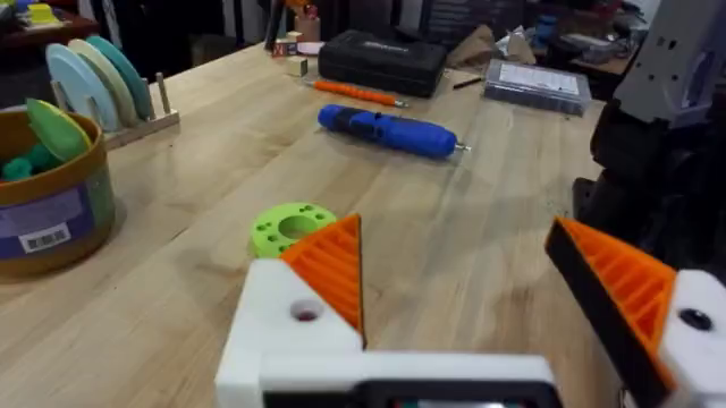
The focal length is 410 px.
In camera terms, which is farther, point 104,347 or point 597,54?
point 597,54

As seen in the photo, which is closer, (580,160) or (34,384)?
(34,384)

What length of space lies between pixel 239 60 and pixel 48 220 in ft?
2.050

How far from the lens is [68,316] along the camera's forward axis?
328 mm

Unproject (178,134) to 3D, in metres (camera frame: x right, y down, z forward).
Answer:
(-0.257, -0.105, 0.587)

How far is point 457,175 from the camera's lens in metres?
0.559

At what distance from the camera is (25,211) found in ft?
1.043

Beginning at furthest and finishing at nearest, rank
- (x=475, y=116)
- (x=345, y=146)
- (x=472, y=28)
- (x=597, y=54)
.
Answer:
1. (x=472, y=28)
2. (x=597, y=54)
3. (x=475, y=116)
4. (x=345, y=146)

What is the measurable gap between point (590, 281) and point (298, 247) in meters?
0.119

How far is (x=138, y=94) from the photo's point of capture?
21.38 inches

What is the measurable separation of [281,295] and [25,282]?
33.7 cm

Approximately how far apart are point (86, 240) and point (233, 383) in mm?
333

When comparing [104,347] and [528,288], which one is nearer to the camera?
[104,347]

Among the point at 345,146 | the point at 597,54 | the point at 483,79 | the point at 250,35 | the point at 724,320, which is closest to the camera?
the point at 724,320

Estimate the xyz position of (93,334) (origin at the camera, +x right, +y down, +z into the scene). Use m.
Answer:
(-0.204, 0.097, 0.317)

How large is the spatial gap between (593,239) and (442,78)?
77.4cm

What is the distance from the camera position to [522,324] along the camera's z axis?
0.360 m

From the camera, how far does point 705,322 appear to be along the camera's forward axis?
0.501 ft

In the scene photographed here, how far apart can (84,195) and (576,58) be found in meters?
1.447

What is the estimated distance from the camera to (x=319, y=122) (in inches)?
24.61

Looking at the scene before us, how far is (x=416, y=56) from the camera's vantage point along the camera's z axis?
802mm

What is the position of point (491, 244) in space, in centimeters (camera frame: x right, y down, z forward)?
(14.2, 3.9, 44.6)

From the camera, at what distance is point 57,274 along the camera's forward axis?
1.184 ft
